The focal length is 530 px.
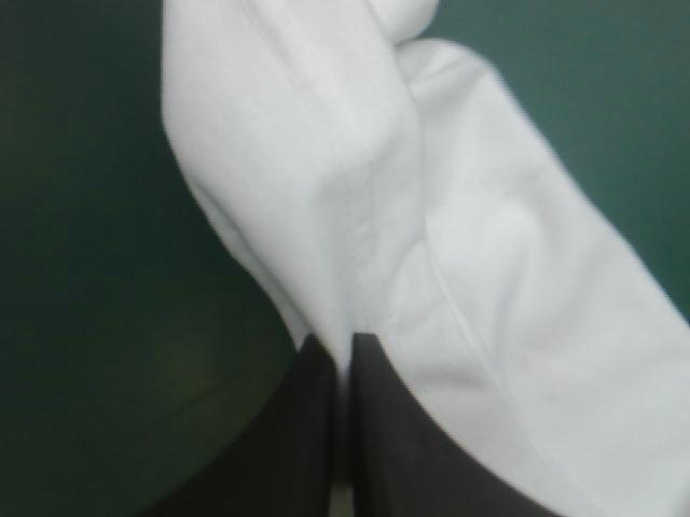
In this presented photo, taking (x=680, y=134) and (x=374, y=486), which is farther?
(x=680, y=134)

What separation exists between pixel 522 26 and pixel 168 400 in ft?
0.506

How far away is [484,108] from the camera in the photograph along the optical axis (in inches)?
6.21

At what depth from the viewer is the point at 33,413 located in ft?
0.574

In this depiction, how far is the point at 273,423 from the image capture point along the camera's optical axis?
0.263 ft

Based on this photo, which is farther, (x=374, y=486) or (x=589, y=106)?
(x=589, y=106)

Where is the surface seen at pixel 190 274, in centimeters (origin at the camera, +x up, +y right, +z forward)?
(-1.3, -4.6, 16.5)

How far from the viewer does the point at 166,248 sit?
0.163 meters

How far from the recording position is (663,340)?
0.164 meters

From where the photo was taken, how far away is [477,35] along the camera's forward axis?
149 mm

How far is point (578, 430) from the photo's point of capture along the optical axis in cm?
16.3

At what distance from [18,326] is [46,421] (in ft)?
0.108

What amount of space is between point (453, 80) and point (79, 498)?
0.181 m

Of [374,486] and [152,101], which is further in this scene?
[152,101]

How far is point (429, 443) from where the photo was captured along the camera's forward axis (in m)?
0.075

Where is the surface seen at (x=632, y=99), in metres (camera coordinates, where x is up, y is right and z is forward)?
(0.037, 0.081, 0.149)

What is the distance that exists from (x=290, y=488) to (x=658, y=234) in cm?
13.8

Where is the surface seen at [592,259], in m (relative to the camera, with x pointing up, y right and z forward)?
(-0.008, 0.076, 0.161)

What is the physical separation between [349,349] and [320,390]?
18mm

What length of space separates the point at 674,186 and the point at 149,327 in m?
0.161

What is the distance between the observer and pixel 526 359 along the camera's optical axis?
0.164 meters
